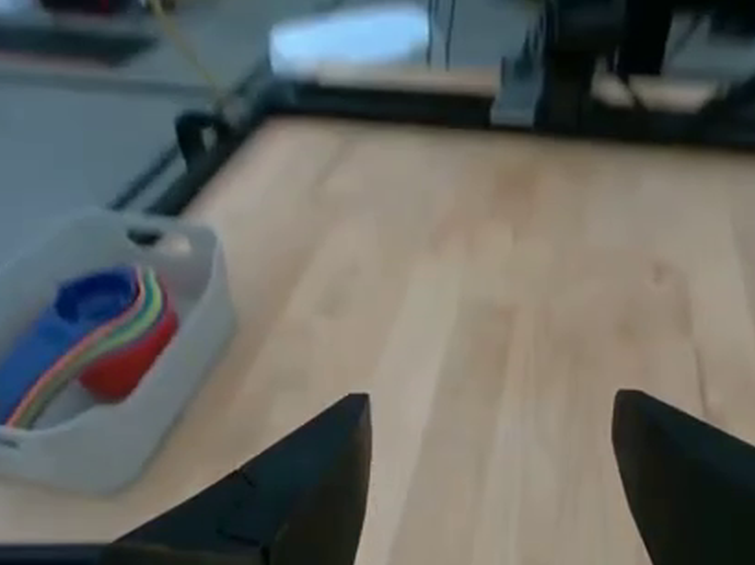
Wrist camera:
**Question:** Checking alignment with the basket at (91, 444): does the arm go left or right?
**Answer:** Left.

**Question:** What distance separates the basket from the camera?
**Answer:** 338 mm.

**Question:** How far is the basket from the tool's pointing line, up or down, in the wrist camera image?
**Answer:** 127 mm down.

